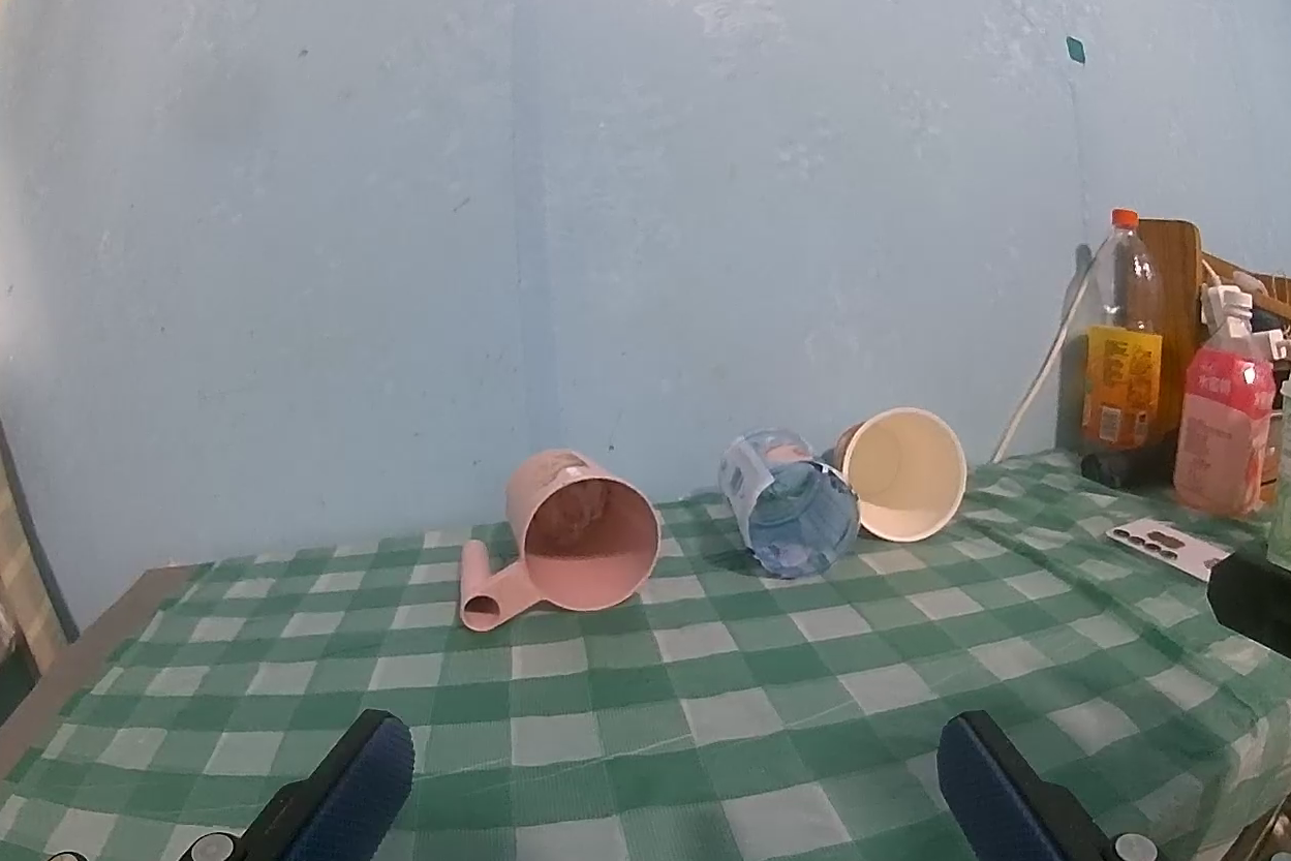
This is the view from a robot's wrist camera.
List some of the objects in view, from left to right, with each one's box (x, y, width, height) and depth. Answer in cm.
pink plastic cup: [460, 451, 200, 181], 39.1 cm
blue transparent plastic container: [718, 429, 141, 150], 35.4 cm
cream paper cup: [834, 407, 133, 136], 43.3 cm

